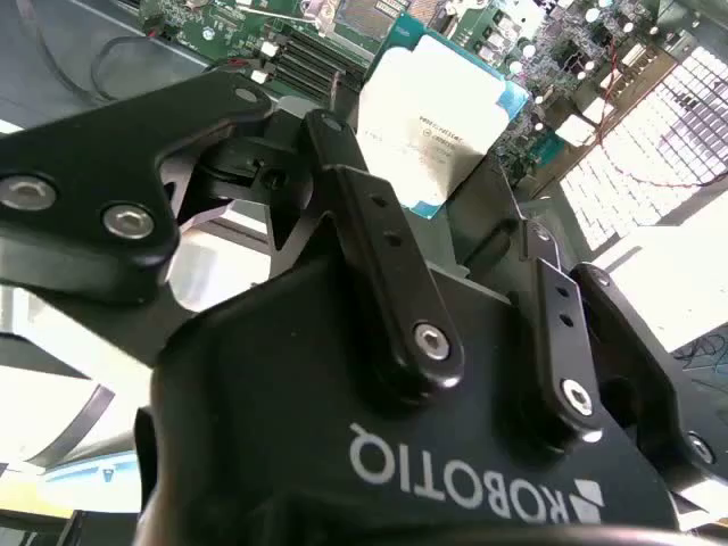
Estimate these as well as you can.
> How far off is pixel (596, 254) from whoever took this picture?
28 cm
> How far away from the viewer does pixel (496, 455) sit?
6 cm
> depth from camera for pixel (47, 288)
6 cm
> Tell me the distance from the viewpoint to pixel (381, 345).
6 cm
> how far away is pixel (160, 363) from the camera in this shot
6 cm
